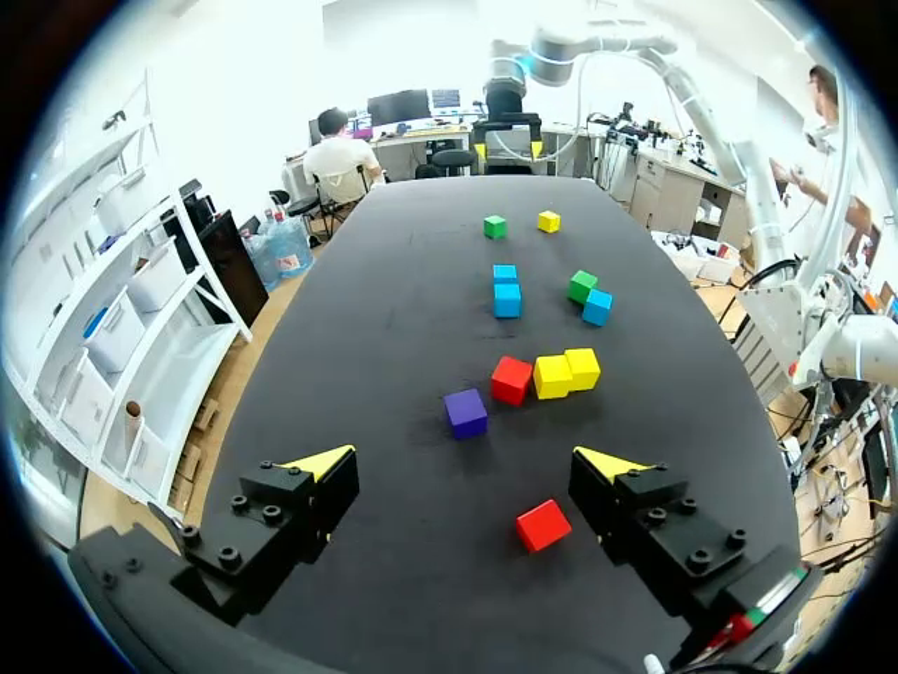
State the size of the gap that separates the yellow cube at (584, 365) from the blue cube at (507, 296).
about 8.9 centimeters

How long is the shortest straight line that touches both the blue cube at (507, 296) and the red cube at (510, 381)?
about 8.7 centimeters

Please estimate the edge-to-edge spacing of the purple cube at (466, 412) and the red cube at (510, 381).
about 1.9 centimeters

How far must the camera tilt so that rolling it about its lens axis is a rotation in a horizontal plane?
about 44°

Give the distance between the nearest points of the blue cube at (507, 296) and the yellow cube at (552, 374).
about 8.8 centimeters

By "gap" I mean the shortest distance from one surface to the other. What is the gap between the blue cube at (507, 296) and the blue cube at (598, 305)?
about 7.7 centimeters

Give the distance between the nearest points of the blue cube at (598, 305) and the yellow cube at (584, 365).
about 7.3 centimeters

